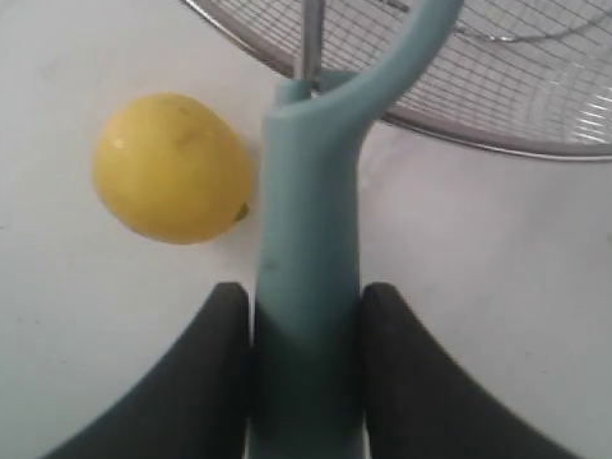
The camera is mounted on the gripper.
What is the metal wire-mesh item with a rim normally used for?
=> Straining or draining food
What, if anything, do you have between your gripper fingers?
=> I have the pale teal-green handle of a kitchen tool between my fingers.
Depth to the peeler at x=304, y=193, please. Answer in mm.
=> Maybe 106 millimetres.
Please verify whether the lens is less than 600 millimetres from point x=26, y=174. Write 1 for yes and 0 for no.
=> 1
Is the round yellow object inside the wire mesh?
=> No, it's outside it
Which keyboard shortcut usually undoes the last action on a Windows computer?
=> Ctrl+Z
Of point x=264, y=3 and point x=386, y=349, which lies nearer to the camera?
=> Should be point x=386, y=349.
